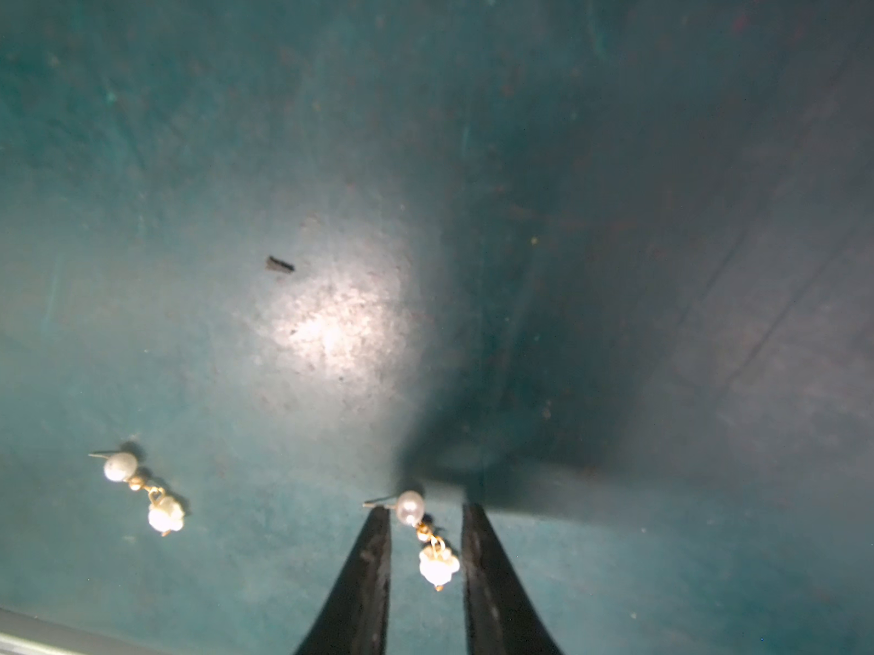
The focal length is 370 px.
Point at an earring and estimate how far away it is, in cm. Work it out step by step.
Position in the image: (165, 515)
Edge pixels: (106, 453), (180, 529)
Span in pixels = √((180 - 106)² + (529 - 453)²) = 106 px
True span ≈ 3.3 cm
Distance = focal length × true span / span in pixels = 370 × 3.3 / 106 = 11.5 cm
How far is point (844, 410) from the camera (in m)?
0.078
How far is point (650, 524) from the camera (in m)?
0.097
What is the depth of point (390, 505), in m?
0.108
